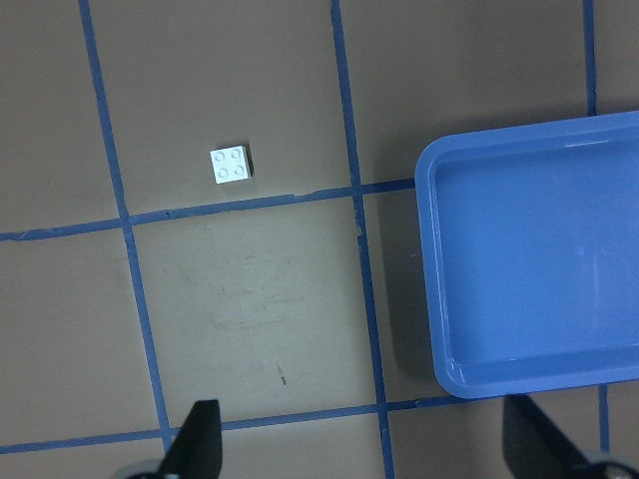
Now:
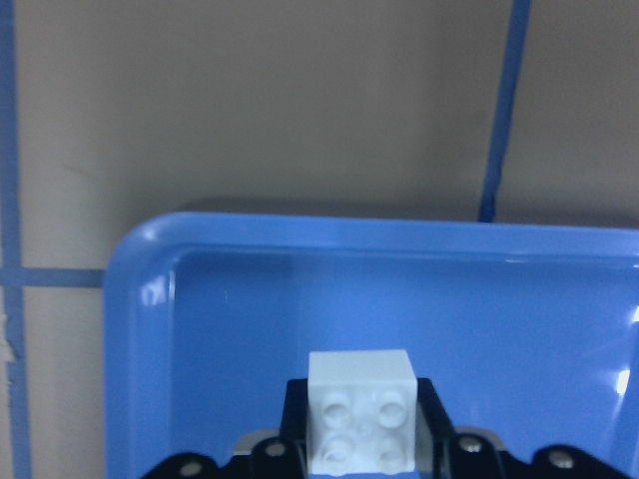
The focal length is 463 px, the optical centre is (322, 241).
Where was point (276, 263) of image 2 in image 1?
[485, 162]
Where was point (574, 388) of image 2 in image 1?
out of view
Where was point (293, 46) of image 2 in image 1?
[479, 51]
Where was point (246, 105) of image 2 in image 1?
[460, 84]
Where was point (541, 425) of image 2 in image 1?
out of view
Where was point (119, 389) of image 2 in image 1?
[426, 229]
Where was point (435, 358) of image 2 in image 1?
[580, 202]
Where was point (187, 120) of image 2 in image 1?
[432, 97]
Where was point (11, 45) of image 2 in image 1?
[350, 79]
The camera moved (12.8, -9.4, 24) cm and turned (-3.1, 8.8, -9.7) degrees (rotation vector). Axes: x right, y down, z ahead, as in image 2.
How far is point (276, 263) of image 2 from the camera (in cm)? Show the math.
Match in image 1: (485, 162)
Lens distortion: small
With the camera's turn undone = (485, 162) rotated by (3.1, -8.8, 9.7) degrees = (422, 162)
Disparity in x = 422 - 276 = 146 px
Pixels from centre = 422 - 322 = 100 px
Depth = (focal length * move right - pixels from centre * move ahead) / disparity = (463 * 12.8 - 100 * 24) / 146 = (5926.4 - 2400) / 146 = 3526.4 / 146 = 24.2 cm
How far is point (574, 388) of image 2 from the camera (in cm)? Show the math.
Match in image 1: out of view, so can't triangulate
Estimated depth ≈ 27.5 cm
